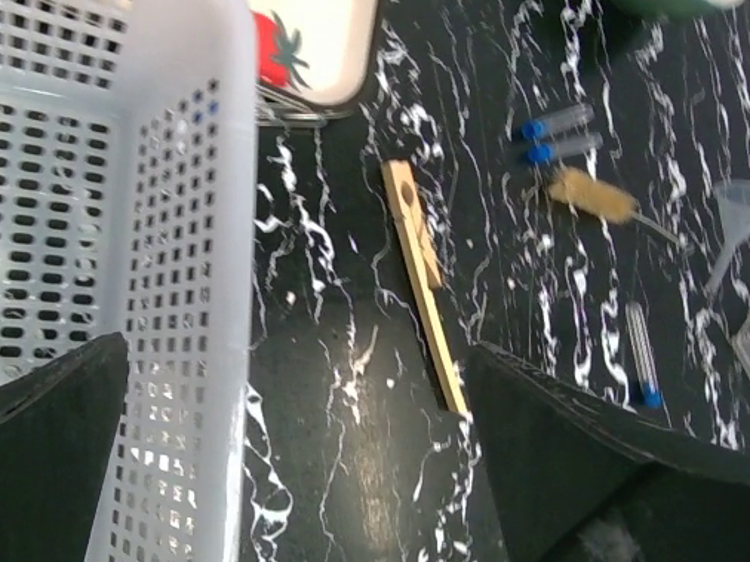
<question>If this photo were printed on thin paper, held up to a light and viewed from the back, on which side would the white basket at pixel (42, 77) be: right or left?
A: left
B: right</question>
<answer>B</answer>
<question>If the gripper must move toward the wooden clothespin, should it shift left or right in this view?
A: left
B: right</question>
<answer>B</answer>
<question>From the camera's perspective, should a hand pushing the wooden clothespin sideways away from the gripper start on its left or right side?
A: left
B: right</question>
<answer>A</answer>
<question>Would rotating the camera to the left push the white basket at pixel (42, 77) further from the centre of view?
A: no
B: yes</question>
<answer>A</answer>
